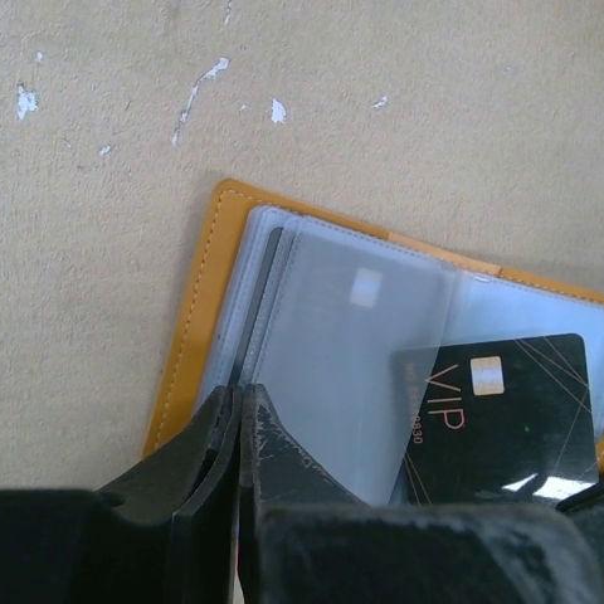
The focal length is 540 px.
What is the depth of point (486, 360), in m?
0.169
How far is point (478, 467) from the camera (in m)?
0.167
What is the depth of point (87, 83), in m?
0.146
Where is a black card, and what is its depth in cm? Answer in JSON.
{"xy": [500, 447], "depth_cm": 16.6}
